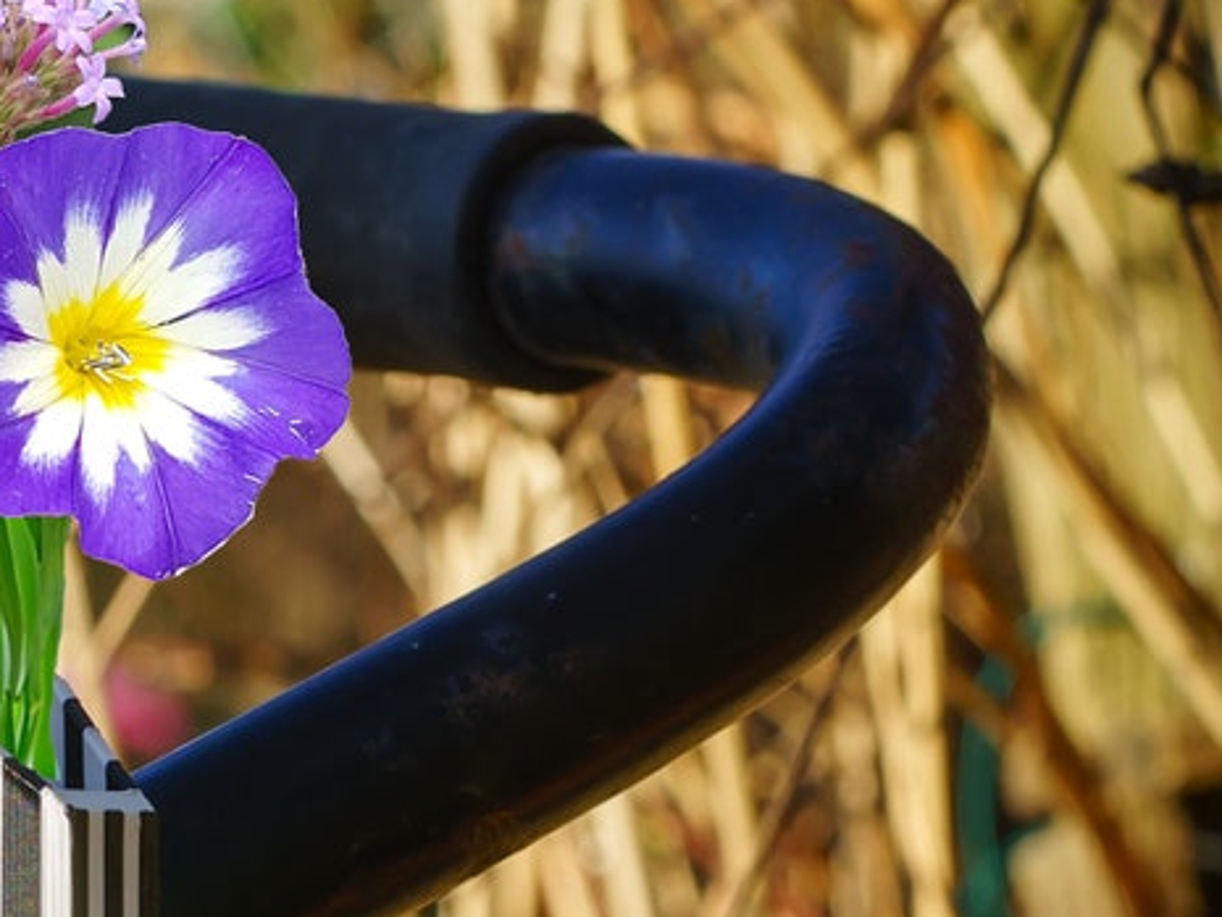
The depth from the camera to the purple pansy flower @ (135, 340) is 36 centimetres.
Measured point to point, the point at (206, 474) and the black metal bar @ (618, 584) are 4 centimetres apart.
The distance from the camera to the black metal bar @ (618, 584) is 36 centimetres.
